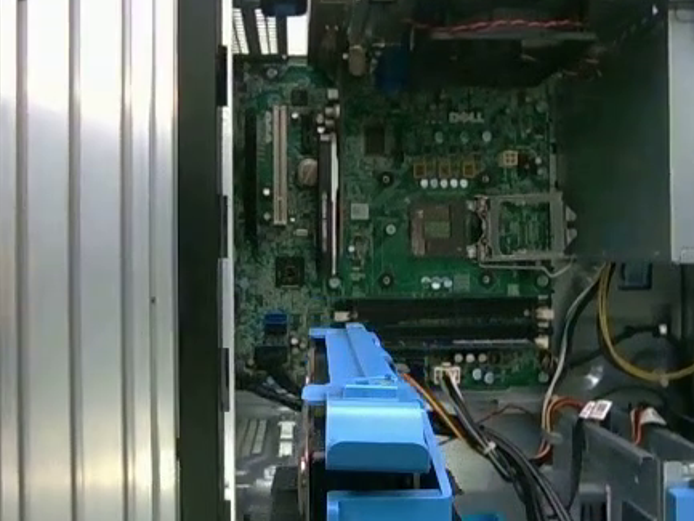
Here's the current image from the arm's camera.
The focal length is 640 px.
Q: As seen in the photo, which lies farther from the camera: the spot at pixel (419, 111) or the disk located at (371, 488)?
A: spot at pixel (419, 111)
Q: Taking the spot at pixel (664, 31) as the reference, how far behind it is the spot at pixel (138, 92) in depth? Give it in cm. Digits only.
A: 13.1
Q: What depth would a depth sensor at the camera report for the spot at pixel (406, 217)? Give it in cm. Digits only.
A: 47.6
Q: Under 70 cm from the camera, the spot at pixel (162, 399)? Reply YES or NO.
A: YES
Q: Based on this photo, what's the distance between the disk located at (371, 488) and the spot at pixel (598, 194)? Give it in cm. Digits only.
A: 36.0
